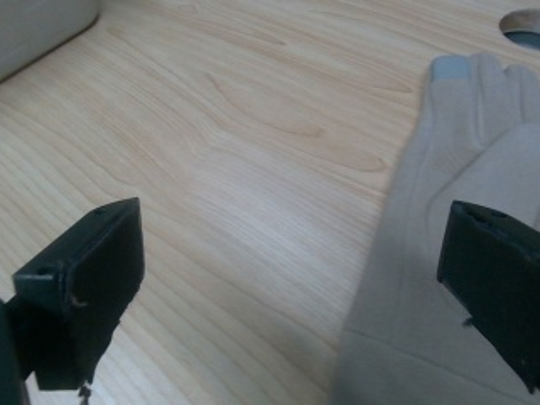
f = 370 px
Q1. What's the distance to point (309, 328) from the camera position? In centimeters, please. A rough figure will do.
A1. 16 cm.

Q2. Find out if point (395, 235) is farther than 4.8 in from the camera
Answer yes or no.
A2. Yes

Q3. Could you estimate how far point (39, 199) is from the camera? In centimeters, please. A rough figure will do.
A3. Around 21 cm.

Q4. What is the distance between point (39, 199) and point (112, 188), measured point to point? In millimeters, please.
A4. The distance is about 44 mm.

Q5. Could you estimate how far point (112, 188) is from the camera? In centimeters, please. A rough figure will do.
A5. That's 21 cm.

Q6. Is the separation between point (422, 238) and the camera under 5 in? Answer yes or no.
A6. No

